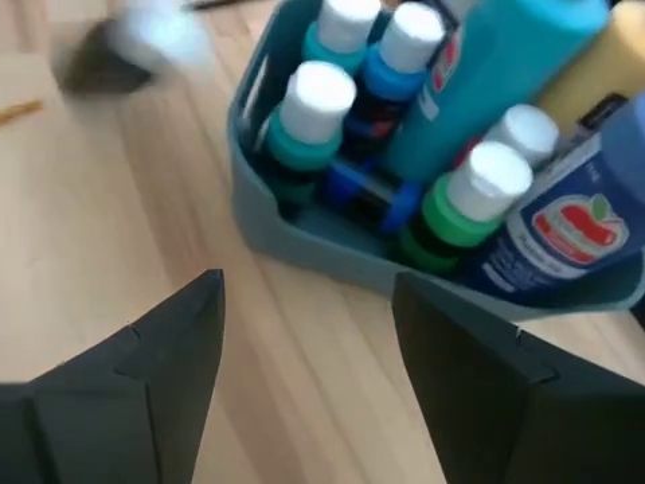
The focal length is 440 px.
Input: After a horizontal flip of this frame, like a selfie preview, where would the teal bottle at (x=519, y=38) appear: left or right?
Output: Left
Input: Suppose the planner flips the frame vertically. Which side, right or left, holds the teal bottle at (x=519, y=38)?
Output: Right
